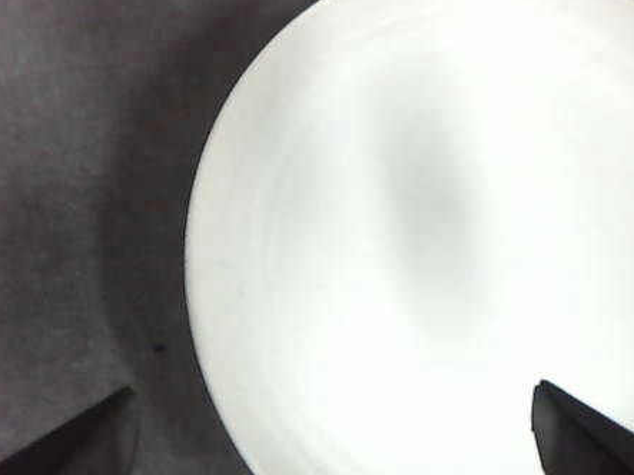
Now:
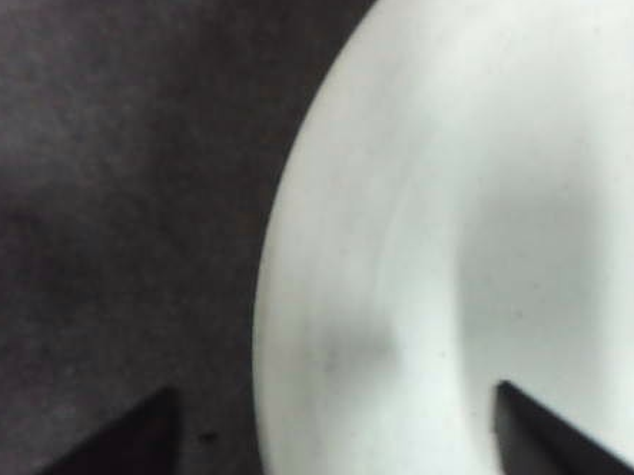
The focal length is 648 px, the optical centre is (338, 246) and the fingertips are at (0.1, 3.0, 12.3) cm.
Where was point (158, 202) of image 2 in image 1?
[120, 191]
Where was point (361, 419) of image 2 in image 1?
[265, 327]
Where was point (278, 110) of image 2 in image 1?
[199, 130]
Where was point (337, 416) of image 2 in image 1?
[247, 325]
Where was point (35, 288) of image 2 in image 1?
[37, 250]
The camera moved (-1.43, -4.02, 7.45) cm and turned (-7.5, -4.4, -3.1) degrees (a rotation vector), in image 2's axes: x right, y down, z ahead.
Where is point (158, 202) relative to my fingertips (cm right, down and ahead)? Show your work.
In image 1: (120, 191)
Lens distortion: small
With the camera's turn undone = (120, 191) rotated by (7.5, 4.4, 3.1) degrees = (176, 96)
Parallax in y = 96 − 202 = -106 px
Pixels from centre = 96 − 246 = -150 px
Depth = (focal length × move down − pixels from centre × move ahead) ÷ parallax = (648 × (-4.02) − (-150) × 7.45) ÷ (-106) = (-2604.96 − (-1117.5)) ÷ (-106) = -1487.46 ÷ (-106) = 14.0 cm
Right of the camera = (x − centre x) × depth ÷ focal length = (158 − 338) × 14.0 ÷ 648 = -3.9 cm
Down from the camera = (y − centre y) × depth ÷ focal length = (202 − 246) × 14.0 ÷ 648 = -1.0 cm
Offset = (right, down, depth) − fingertips = (-3.9, -1.0, 14.0) − (0.1, 3.0, 12.3) = (-4.0, -4.0, 1.7) cm
If I closed now, would that point be between the fingertips? no
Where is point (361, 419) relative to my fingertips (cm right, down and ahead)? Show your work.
In image 1: (265, 327)
Lens distortion: small
With the camera's turn undone = (265, 327) rotated by (7.5, 4.4, 3.1) degrees = (314, 239)
Parallax in y = 239 − 419 = -180 px
Pixels from centre = 239 − 246 = -7 px
Depth = (focal length × move down − pixels from centre × move ahead) ÷ parallax = (648 × (-4.02) − (-7) × 7.45) ÷ (-180) = (-2604.96 − (-52.15)) ÷ (-180) = -2552.81 ÷ (-180) = 14.2 cm
Right of the camera = (x − centre x) × depth ÷ focal length = (361 − 338) × 14.2 ÷ 648 = 0.5 cm
Down from the camera = (y − centre y) × depth ÷ focal length = (419 − 246) × 14.2 ÷ 648 = 3.8 cm
Offset = (right, down, depth) − fingertips = (0.5, 3.8, 14.2) − (0.1, 3.0, 12.3) = (0.4, 0.8, 1.9) cm
If I closed now, would that point be between the fingertips? maybe
